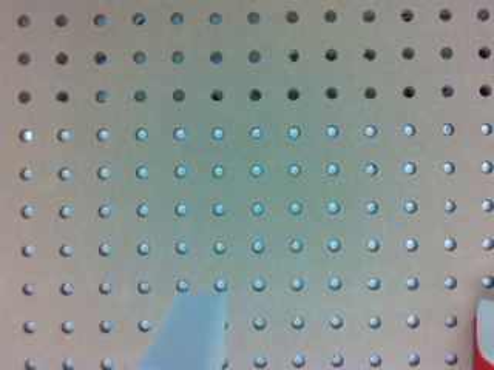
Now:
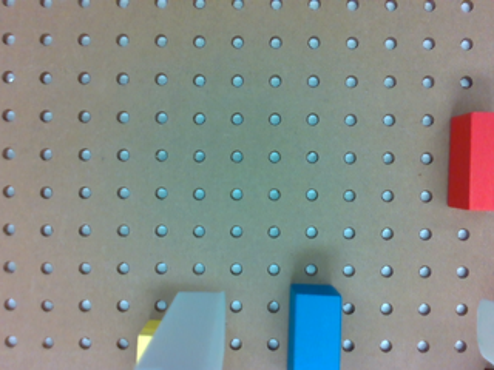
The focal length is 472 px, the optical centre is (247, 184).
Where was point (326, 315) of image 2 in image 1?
out of view
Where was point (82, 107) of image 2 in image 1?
[104, 316]
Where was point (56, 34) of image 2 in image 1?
[76, 245]
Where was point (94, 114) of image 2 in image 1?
[116, 324]
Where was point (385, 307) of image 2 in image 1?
out of view
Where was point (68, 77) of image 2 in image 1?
[89, 287]
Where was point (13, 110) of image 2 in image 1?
[34, 321]
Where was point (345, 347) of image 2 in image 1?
out of view
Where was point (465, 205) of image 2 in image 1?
out of view
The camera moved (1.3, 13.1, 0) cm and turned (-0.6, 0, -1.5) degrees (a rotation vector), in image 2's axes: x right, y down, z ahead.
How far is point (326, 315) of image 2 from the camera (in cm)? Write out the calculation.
Match in image 1: out of view, so can't triangulate
Estimated depth ≈ 28.3 cm
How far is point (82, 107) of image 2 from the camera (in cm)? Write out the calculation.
Match in image 1: (104, 316)
Lens distortion: small
Without the rotation = (104, 316) rotated by (0.6, 0, 1.5) degrees = (101, 307)
Shift in y = 307 - 107 = 200 px
Pixels from centre = 307 - 184 = 123 px
Depth = (focal length * move down - pixels from centre * move ahead) / shift = (472 * 13.1 - 123 * 0) / 200 = (6183.2 - 0) / 200 = 6183.2 / 200 = 30.9 cm
